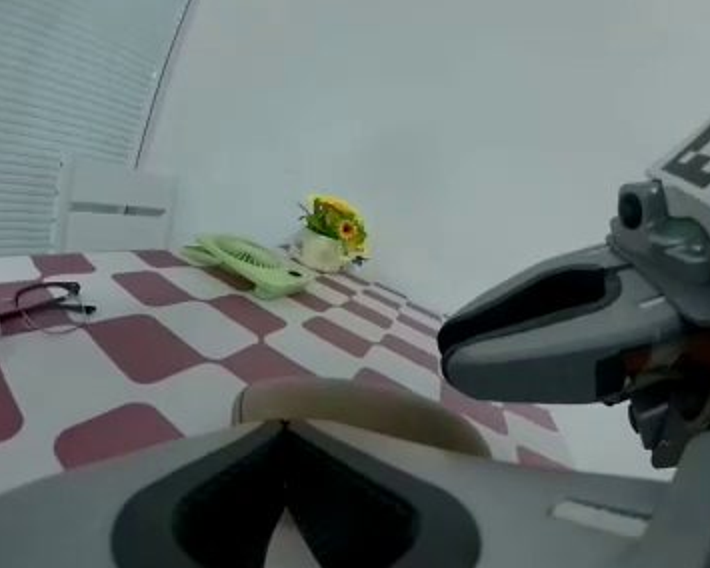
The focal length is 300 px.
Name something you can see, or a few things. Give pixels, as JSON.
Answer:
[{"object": "case", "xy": [347, 405]}]

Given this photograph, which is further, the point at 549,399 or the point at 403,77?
the point at 403,77

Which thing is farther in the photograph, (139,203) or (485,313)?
(139,203)

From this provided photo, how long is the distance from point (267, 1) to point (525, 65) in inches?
30.03

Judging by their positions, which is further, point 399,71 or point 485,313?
point 399,71

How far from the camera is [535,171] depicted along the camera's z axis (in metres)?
0.629

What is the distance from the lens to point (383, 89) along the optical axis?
67.7 centimetres

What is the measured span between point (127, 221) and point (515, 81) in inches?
40.35

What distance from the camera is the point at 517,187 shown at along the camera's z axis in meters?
0.642

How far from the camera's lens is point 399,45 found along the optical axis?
2.144 ft

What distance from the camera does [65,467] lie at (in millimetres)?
82

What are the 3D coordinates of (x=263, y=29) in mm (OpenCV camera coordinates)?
(-239, -780, 718)

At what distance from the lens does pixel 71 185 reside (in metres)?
0.453

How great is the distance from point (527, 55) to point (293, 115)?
60.5cm

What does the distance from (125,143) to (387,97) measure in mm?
679

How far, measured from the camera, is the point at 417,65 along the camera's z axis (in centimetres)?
65.3

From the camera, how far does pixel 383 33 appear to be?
65.6cm

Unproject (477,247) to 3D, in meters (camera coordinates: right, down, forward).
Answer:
(0.276, -0.081, 0.680)
